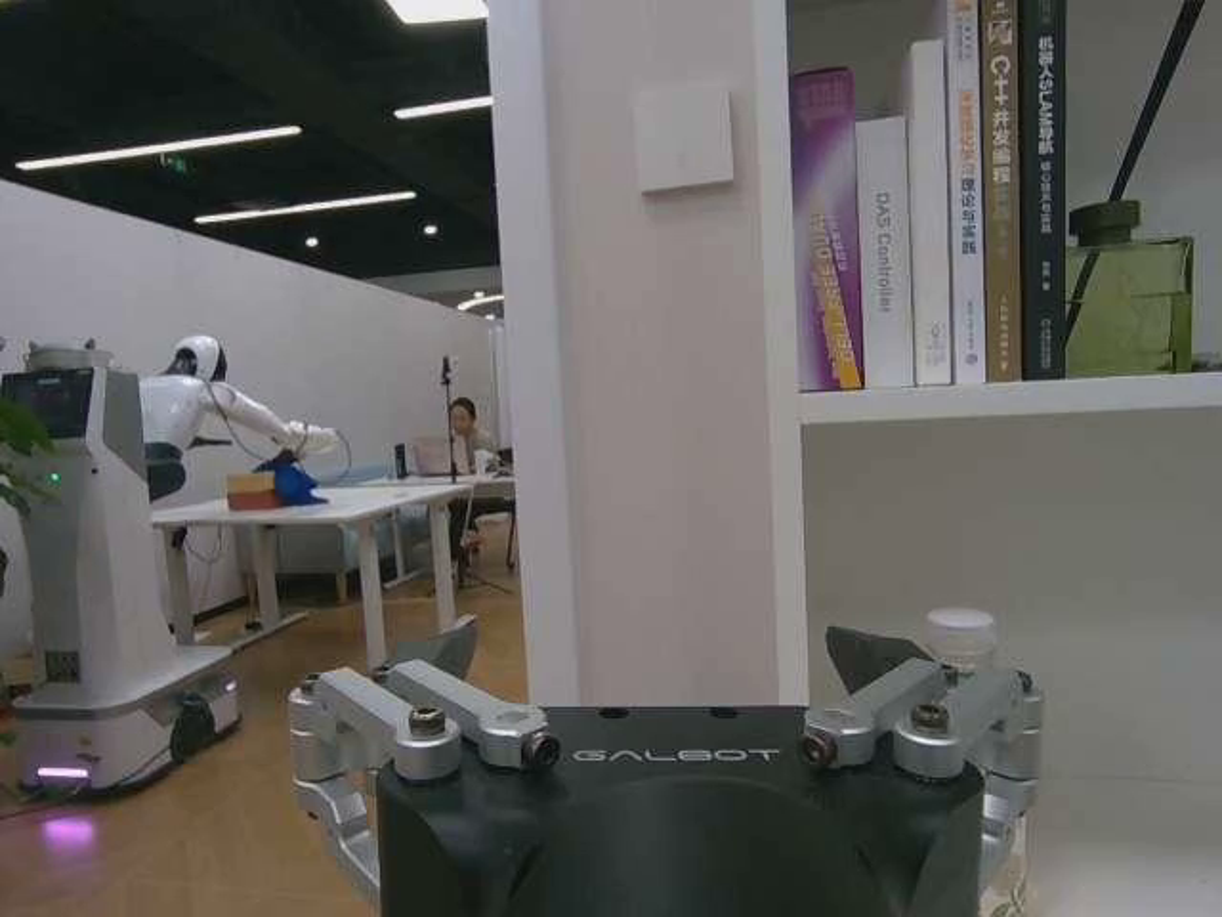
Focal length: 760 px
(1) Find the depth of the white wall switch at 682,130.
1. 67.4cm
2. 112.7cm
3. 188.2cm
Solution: 1.
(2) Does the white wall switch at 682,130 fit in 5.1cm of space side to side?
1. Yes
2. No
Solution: 2.
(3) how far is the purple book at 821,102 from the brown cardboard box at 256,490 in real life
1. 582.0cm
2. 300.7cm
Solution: 2.
